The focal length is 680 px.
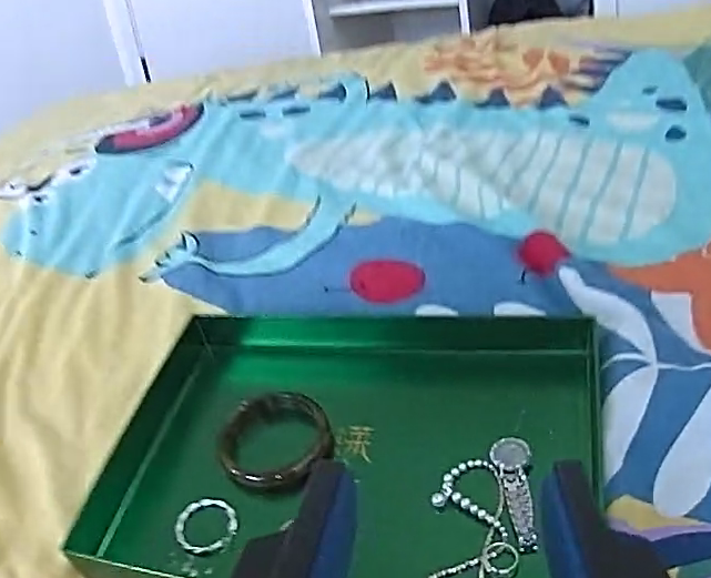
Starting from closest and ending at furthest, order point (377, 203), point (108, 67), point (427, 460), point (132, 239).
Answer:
point (427, 460) → point (377, 203) → point (132, 239) → point (108, 67)

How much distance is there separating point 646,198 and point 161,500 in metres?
0.477

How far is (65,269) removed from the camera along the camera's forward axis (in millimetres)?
691

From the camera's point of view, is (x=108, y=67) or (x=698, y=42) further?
(x=108, y=67)

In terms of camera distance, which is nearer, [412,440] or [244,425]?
[412,440]

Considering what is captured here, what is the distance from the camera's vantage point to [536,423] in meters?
0.406

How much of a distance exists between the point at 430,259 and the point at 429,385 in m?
0.144

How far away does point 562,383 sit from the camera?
0.430m

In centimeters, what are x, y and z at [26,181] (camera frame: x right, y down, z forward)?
(-53.2, -17.0, 99.2)

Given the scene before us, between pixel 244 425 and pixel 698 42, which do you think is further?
pixel 698 42

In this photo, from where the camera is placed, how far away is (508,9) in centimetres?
164.3

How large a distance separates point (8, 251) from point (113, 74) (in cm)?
205.7

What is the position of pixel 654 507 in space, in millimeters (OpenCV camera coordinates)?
(159, 119, 328)

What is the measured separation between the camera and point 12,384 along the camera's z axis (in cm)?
54.4

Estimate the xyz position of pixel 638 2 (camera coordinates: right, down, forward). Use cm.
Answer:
(61.7, -65.1, 133.7)

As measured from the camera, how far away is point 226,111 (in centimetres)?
100.2

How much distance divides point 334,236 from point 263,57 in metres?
1.952

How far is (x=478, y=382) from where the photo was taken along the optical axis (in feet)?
1.459

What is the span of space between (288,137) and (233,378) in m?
0.455

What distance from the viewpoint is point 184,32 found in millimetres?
2430

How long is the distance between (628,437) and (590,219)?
258 millimetres

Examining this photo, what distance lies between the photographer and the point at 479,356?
18.23 inches

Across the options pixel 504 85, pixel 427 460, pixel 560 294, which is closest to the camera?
pixel 427 460
